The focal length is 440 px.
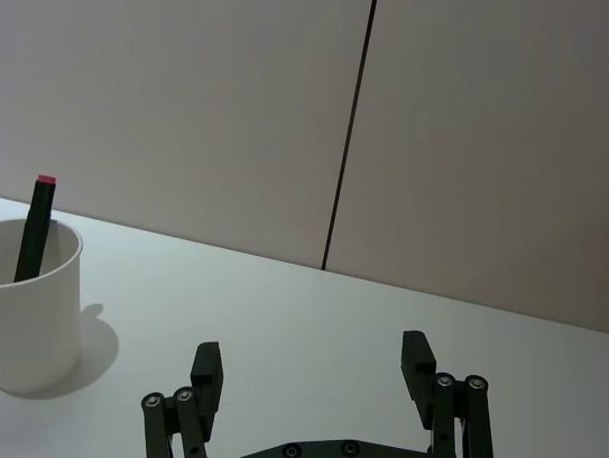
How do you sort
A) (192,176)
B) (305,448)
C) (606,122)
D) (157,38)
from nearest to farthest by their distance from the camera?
(305,448) < (606,122) < (157,38) < (192,176)

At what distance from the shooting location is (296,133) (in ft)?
1.507

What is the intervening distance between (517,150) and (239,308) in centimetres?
31.7

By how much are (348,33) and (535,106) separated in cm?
18.3

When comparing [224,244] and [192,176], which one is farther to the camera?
[224,244]

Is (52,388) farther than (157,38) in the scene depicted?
No

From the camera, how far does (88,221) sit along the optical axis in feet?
1.837

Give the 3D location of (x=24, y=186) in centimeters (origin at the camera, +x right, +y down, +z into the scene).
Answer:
(-36.0, -5.4, 55.9)

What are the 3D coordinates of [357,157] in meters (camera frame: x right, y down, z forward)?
(0.055, -0.074, 0.460)

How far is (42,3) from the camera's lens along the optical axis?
0.439 m

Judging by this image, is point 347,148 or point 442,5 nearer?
point 442,5

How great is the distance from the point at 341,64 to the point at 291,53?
50mm

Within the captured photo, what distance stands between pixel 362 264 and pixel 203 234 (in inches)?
7.81

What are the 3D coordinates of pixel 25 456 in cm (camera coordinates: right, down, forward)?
(-19.4, 15.8, 30.6)

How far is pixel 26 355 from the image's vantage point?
319 mm

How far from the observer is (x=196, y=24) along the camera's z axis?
1.388 ft

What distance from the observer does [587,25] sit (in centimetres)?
35.8

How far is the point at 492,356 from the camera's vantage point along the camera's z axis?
0.453m

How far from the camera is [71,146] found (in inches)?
20.39

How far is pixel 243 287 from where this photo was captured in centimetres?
49.2

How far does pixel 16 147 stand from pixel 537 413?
0.638 meters

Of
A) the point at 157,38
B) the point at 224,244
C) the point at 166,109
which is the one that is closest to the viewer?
the point at 157,38

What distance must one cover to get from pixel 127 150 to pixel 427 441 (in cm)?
43.0
